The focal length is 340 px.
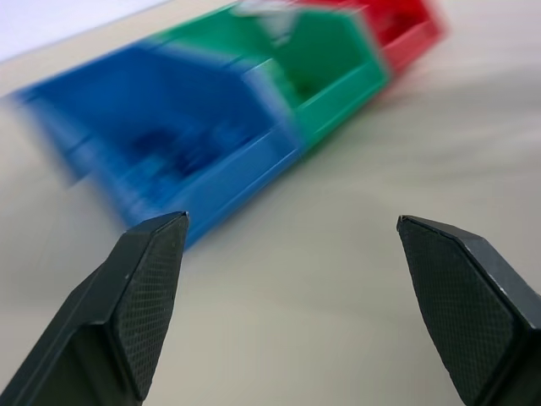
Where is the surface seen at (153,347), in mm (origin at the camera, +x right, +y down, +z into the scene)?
(-26, 32, 73)

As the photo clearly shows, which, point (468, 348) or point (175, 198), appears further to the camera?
point (175, 198)

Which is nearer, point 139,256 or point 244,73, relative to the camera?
point 139,256

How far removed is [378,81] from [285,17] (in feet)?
0.388

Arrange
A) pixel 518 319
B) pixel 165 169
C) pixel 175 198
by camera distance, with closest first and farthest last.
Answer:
1. pixel 518 319
2. pixel 175 198
3. pixel 165 169

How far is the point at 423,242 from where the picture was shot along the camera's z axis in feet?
0.286

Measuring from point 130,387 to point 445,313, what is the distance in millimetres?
69

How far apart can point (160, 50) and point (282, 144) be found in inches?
5.22

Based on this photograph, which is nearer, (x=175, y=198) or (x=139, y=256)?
(x=139, y=256)

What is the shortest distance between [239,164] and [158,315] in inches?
5.35

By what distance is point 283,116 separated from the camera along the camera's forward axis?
8.78 inches

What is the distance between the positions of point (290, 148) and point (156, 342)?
0.551 ft

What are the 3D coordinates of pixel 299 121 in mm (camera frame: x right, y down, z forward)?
(20, -57, 229)

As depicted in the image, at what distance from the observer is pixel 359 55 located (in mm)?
298

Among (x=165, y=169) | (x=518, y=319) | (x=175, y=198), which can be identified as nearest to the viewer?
(x=518, y=319)

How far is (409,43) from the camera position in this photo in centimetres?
30.5

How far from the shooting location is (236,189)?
0.655 feet

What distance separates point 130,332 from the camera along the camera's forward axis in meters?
0.062

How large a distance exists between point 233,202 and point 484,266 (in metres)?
0.148

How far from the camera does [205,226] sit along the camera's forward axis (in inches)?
7.47

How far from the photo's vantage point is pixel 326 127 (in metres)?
0.245

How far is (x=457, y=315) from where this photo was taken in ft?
0.233

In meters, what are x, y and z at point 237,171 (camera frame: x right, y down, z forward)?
(-0.020, -0.020, 0.200)
